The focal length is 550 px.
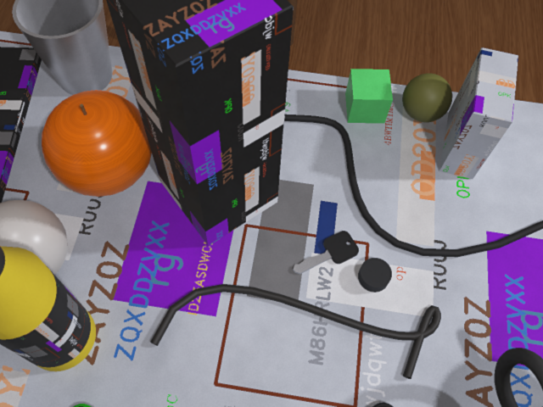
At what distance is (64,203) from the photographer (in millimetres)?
454

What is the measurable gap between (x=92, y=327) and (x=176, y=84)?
0.694 ft

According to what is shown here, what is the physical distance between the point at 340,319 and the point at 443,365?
3.17 inches

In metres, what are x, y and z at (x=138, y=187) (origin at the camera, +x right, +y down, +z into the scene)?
(-0.112, -0.013, 0.463)

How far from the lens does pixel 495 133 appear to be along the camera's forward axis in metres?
0.419

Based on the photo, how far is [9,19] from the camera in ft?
5.057

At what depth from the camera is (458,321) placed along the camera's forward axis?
417mm

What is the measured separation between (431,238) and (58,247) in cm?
28.9

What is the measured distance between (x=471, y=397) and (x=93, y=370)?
0.270 m

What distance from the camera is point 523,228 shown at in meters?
0.456

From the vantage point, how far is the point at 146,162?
1.421 ft

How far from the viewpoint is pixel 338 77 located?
0.526 meters

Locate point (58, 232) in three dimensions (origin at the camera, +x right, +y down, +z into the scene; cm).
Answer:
(-15.3, 2.1, 39.3)

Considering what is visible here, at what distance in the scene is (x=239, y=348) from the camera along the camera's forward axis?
1.322 feet
